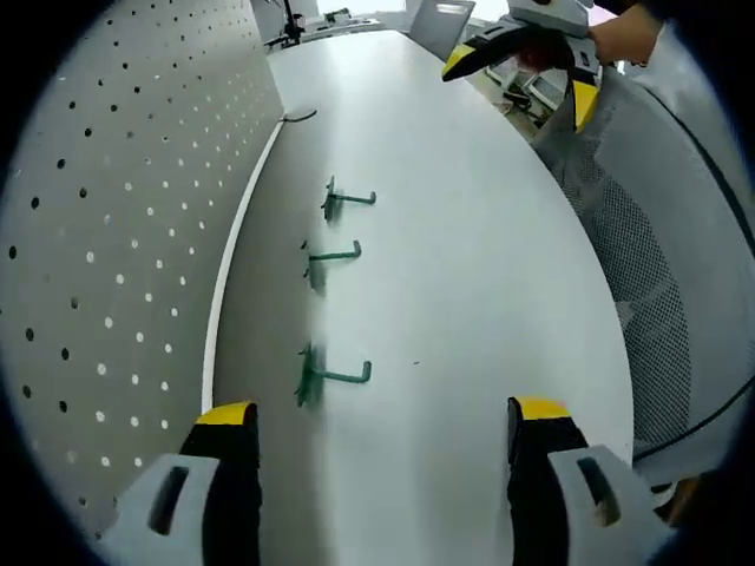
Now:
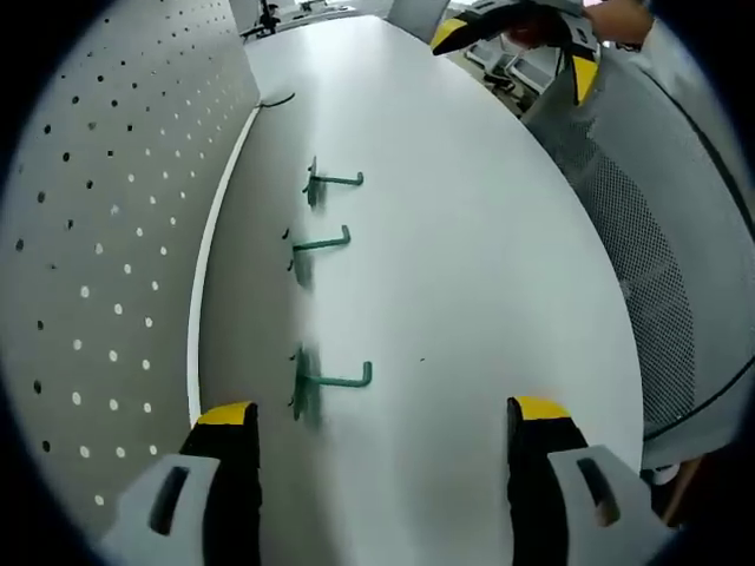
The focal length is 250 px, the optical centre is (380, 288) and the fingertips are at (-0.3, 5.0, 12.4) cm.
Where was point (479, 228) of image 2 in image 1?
[480, 246]
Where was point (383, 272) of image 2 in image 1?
[389, 283]
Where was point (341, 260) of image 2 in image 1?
[352, 270]
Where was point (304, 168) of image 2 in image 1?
[323, 185]
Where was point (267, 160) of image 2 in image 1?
[288, 177]
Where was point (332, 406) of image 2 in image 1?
[334, 398]
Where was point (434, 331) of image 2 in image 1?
[432, 338]
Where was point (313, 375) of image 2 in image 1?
[319, 369]
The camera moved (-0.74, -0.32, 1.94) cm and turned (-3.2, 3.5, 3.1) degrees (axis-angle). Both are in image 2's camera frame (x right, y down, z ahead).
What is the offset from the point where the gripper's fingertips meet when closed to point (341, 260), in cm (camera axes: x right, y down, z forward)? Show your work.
Same point in image 1: (352, 270)
Lens distortion: small
Without the rotation = (352, 270) rotated by (3.2, -3.5, -3.1) degrees = (335, 258)
Shift in x = 335 − 341 = -6 px, too small to triangulate
Depth by eye ≈ 16.5 cm
Right of the camera = (x − centre x) × depth ÷ focal length = (341 − 380) × 16.5 ÷ 250 = -2.6 cm
Down from the camera = (y − centre y) × depth ÷ focal length = (260 − 288) × 16.5 ÷ 250 = -1.8 cm
From the fingertips = (right, down, depth) − fingertips = (-2.6, -1.8, 16.5) − (-0.3, 5.0, 12.4) = (-2.3, -6.8, 4.1) cm
Would the fingertips close on that exact spot? no
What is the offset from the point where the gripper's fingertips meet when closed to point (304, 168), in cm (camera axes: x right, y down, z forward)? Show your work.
Same point in image 1: (323, 185)
Lens distortion: too large to triangulate
Depth by eye ≈ 20.4 cm
Right of the camera ≈ -6.9 cm
Down from the camera ≈ -11.1 cm
From the fingertips = (right, down, depth) − fingertips = (-6.9, -11.1, 20.4) − (-0.3, 5.0, 12.4) = (-6.6, -16.1, 8.0) cm
Would the fingertips close on that exact spot? no
